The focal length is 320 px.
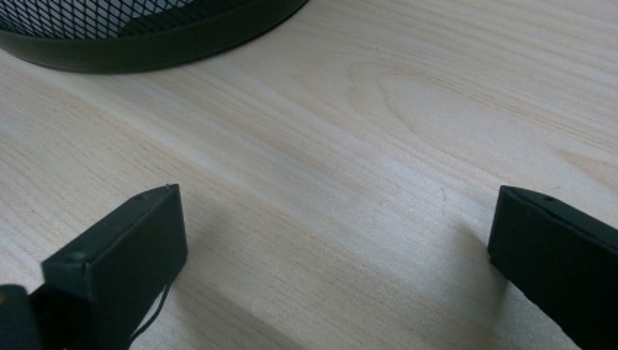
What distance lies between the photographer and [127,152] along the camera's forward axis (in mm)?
130

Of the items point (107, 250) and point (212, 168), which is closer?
point (107, 250)

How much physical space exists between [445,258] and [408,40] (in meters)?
0.11

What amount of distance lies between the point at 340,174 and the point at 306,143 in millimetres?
19

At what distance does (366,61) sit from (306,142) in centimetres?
5.3

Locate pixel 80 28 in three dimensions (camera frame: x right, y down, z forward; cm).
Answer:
(-9.5, -6.1, 13.2)

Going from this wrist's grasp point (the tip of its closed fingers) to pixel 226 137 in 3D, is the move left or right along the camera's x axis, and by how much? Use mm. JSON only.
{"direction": "left", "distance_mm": 43}

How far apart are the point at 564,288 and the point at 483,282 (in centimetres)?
3.9

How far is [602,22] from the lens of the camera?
159 millimetres

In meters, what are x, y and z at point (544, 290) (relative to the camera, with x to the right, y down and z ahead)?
(0.053, 0.026, 0.071)

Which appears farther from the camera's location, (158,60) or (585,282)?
(158,60)

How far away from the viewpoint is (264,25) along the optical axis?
15.6cm

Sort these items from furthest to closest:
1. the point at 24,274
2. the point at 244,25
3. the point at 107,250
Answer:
the point at 244,25, the point at 24,274, the point at 107,250

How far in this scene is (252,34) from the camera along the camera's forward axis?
156mm

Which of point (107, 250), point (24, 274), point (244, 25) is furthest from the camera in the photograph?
point (244, 25)

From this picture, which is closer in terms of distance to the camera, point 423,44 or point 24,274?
point 24,274

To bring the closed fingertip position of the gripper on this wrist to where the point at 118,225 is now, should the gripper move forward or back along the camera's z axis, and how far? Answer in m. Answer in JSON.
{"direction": "back", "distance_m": 0.049}

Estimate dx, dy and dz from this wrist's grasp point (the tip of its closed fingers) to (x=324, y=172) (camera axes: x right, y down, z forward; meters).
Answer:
(-0.003, -0.007, 0.011)

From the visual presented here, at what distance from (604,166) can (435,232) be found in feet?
0.24

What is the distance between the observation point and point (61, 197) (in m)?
0.12

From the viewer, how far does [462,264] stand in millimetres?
106

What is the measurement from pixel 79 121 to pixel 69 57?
0.03m

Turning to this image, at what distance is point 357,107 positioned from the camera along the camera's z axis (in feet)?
0.45

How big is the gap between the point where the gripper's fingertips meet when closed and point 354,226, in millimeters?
14

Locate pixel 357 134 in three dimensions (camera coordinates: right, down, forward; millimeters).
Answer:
(20, -16, 131)

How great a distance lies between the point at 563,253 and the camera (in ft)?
0.22

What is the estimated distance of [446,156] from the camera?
0.12 meters
